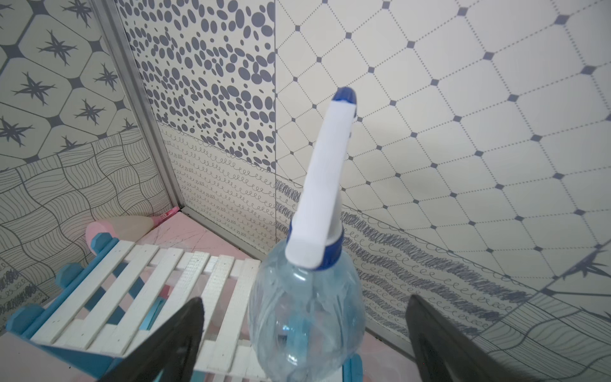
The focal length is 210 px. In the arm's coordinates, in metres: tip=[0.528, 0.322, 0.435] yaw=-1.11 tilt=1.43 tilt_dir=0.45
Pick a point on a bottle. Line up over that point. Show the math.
Bottle: at (306, 308)
Spot straight below the gripper: (295, 364)
Error right in the picture ≈ 0.004 m
Error up in the picture ≈ 0.014 m
Picture right, in the arm's axes = (cos(yaw), sin(yaw)) = (cos(-1.11), sin(-1.11)) = (0.445, -0.896)
Picture up, in the arm's axes = (-sin(yaw), cos(yaw)) = (0.896, 0.445)
Move = error right × picture right + error up × picture up = 0.004 × (0.445, -0.896) + 0.014 × (0.896, 0.445) = (0.014, 0.003) m
New position = tip + move = (0.528, 0.322) + (0.014, 0.003) = (0.542, 0.325) m
Distance to move = √(0.014² + 0.003²) = 0.014 m
Lined up before moving (within 0.02 m)? 0.014 < 0.02, so yes
